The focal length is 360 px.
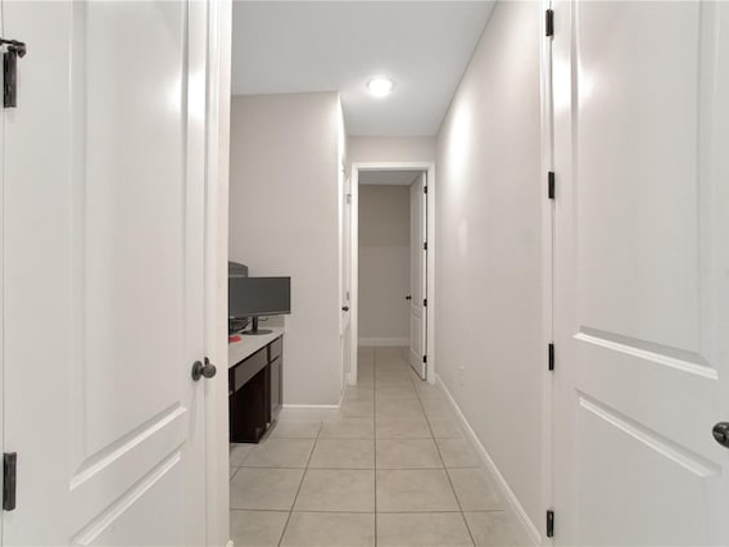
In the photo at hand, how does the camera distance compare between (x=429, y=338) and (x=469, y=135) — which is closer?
(x=469, y=135)

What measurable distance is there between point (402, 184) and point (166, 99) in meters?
5.51

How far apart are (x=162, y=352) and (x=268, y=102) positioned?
2.81m

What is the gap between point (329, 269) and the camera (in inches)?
124

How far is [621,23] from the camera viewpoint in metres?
1.00

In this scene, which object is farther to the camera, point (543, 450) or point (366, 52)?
point (366, 52)

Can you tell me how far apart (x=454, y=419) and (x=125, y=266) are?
2878 millimetres

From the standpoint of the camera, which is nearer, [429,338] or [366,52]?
[366,52]

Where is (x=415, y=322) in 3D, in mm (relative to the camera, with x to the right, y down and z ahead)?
(692, 676, 4879)

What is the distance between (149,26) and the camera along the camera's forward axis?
89 cm

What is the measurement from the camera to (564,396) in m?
1.31

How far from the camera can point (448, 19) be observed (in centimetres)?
223

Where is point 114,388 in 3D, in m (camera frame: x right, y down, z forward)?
(-0.54, 0.25, 0.76)

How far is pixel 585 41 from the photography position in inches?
46.1

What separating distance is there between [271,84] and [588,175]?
8.77 ft

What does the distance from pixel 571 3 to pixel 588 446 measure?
4.95 ft

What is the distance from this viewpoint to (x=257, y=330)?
2.95m

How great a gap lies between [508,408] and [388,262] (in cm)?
467

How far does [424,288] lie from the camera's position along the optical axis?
14.0ft

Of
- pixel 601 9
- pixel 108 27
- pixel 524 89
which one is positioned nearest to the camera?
pixel 108 27

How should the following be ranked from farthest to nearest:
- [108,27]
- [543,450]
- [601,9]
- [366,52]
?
[366,52] > [543,450] > [601,9] > [108,27]

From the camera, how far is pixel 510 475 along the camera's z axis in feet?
6.04

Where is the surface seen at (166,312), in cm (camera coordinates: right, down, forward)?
(-54, 11, 97)
